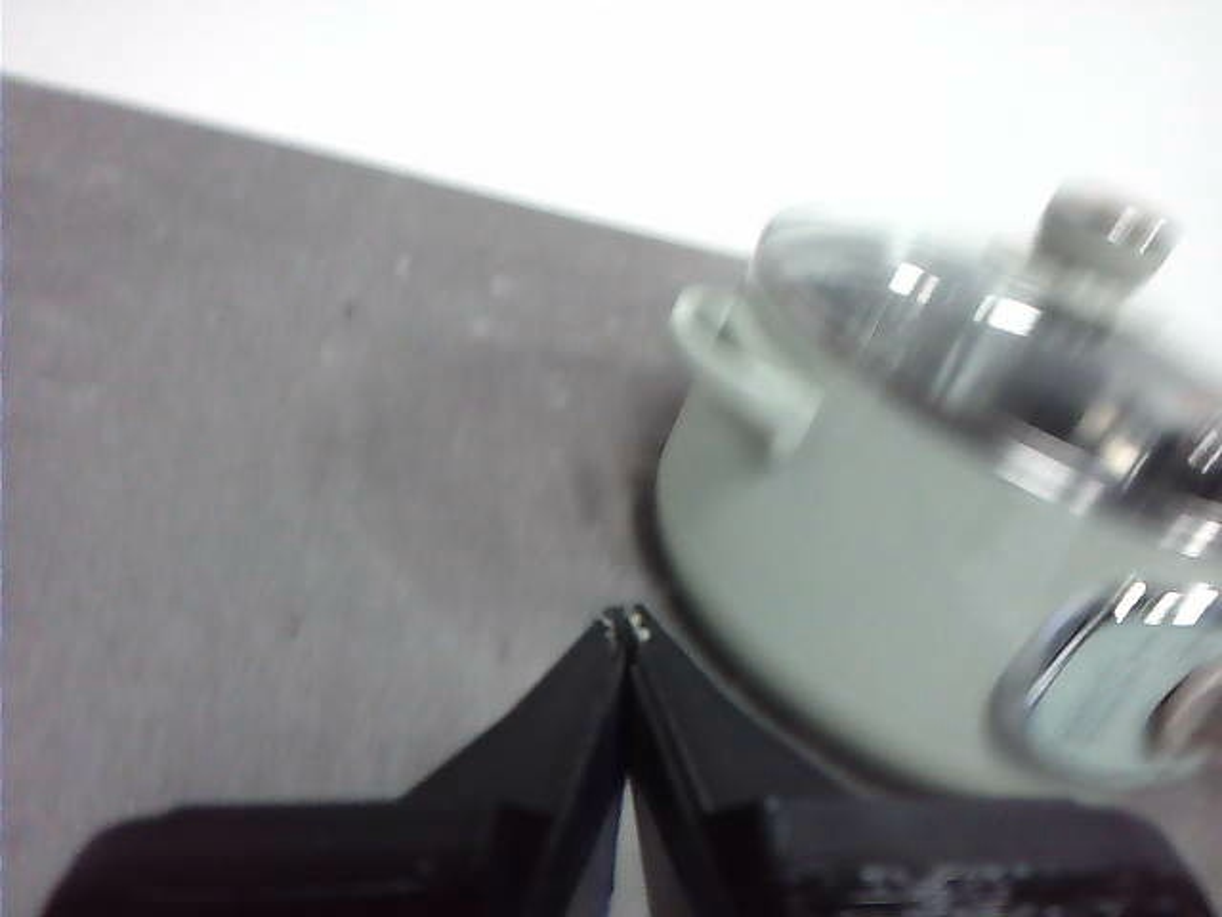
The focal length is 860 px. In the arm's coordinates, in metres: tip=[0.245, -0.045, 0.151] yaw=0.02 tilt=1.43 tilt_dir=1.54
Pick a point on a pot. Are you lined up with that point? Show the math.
Pot: pixel (900, 575)
Going straight down, the gripper lands: below the image
Offset right in the image ≈ 0.107 m
Offset up in the image ≈ 0.123 m
Image right, in the arm's axes = (cos(yaw), sin(yaw)) = (cos(0.02), sin(0.02)) = (1.000, 0.020)
Image up, in the arm's axes = (-sin(yaw), cos(yaw)) = (-0.020, 1.000)
Move = offset right × image right + offset up × image up = 0.107 × (1.000, 0.020) + 0.123 × (-0.020, 1.000) = (0.105, 0.125) m
New position = tip + move = (0.245, -0.045) + (0.105, 0.125) = (0.350, 0.080) m
Distance to move = √(0.105² + 0.125²) = 0.163 m
Lined up (within 0.02 m)? 0.163 ≥ 0.02, so no
